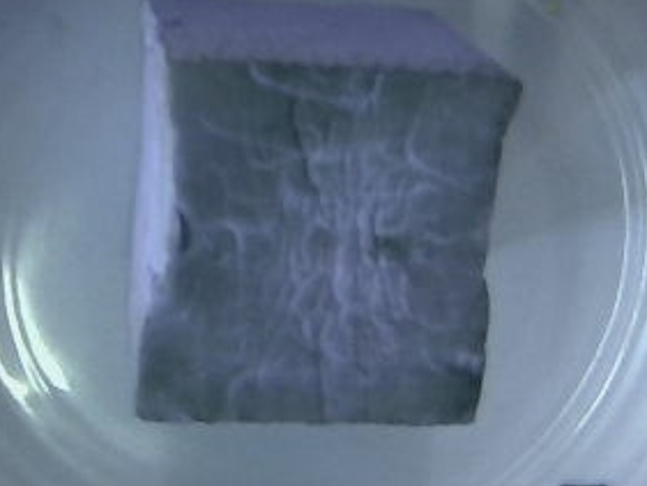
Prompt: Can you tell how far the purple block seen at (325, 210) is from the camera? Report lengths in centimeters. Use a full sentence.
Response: The camera is separated from the purple block seen at (325, 210) by 17.1 centimetres.

